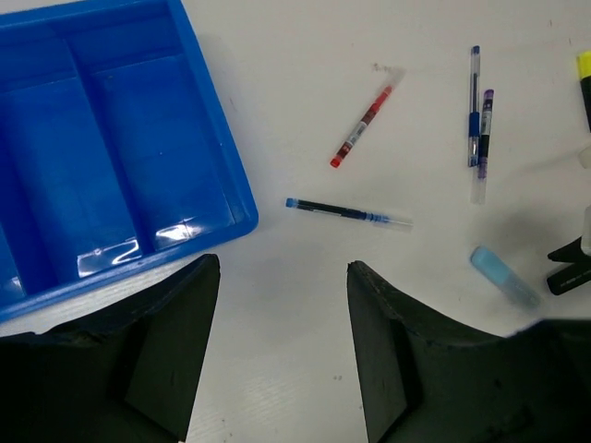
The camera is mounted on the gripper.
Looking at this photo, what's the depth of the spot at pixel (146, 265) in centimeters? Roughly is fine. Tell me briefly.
The camera sees the spot at pixel (146, 265) at a depth of 27 centimetres.
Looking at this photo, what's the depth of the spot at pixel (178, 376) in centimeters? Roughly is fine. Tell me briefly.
The camera sees the spot at pixel (178, 376) at a depth of 10 centimetres.
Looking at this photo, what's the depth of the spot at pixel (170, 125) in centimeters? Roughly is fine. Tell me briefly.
The camera sees the spot at pixel (170, 125) at a depth of 34 centimetres.
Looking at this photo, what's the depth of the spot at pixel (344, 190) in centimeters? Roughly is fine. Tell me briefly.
The camera sees the spot at pixel (344, 190) at a depth of 38 centimetres.
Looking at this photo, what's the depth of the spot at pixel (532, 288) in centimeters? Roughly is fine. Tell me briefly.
The camera sees the spot at pixel (532, 288) at a depth of 43 centimetres.
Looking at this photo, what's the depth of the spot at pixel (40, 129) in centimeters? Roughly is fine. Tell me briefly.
The camera sees the spot at pixel (40, 129) at a depth of 32 centimetres.
